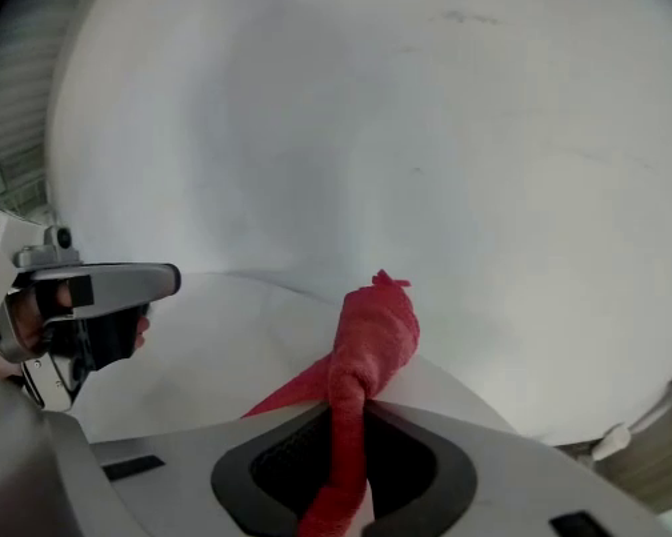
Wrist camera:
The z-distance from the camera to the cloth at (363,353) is 97 mm.
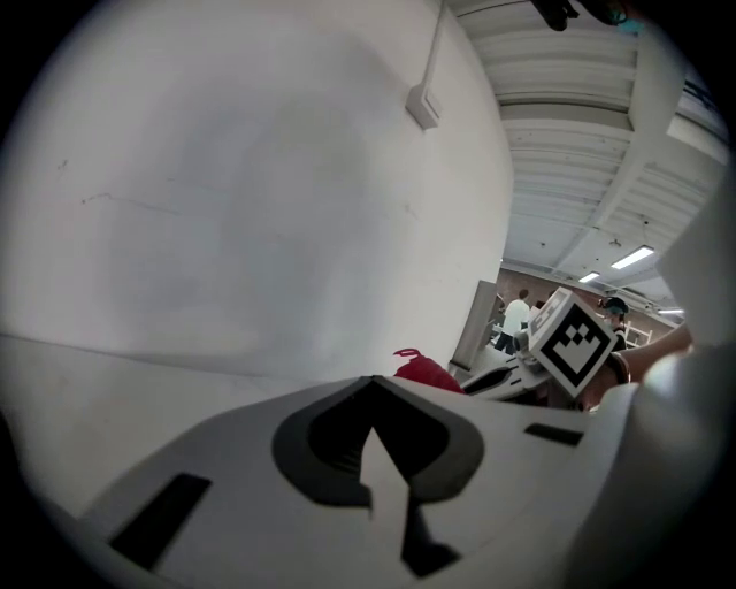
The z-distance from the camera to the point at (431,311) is 594 mm.
